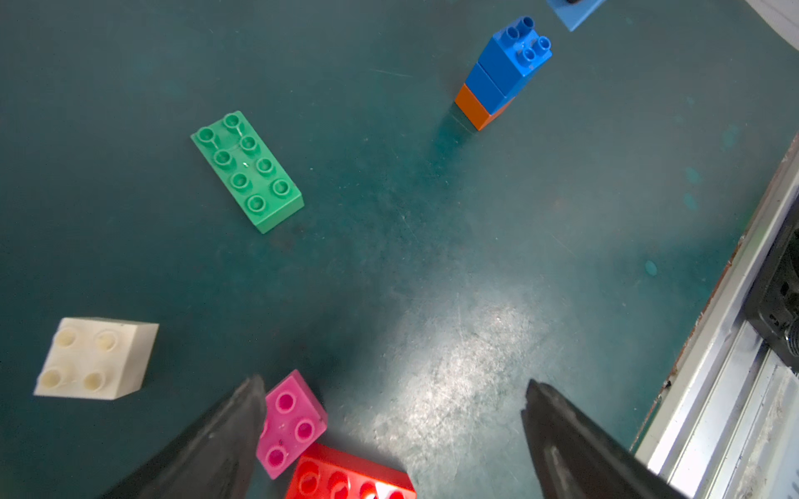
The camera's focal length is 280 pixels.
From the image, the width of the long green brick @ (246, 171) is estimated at 3.1 cm.
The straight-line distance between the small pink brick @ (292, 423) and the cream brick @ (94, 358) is 9.4 cm.
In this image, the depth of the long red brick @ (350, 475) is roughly 13.9 cm.
